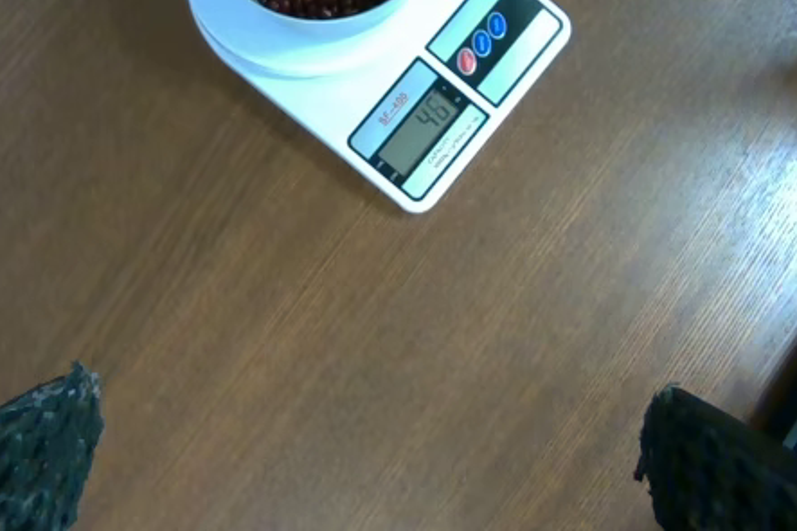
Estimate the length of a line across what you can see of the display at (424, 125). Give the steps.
True size ≈ 5.2 cm
Endpoints: (390, 166), (447, 99)
Apparent size = √((447 - 390)² + (166 - 99)²) = 88 px
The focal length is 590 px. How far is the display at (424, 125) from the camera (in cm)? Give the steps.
Depth = focal length · true size / apparent size = 590 · 5.2 / 88 = 34.9 cm
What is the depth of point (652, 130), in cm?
35.6
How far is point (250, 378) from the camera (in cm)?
34.2
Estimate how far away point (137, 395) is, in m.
0.34
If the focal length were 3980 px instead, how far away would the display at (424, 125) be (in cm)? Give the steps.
Depth = focal length · true size / apparent size = 3980 · 5.2 / 88 = 235.2 cm
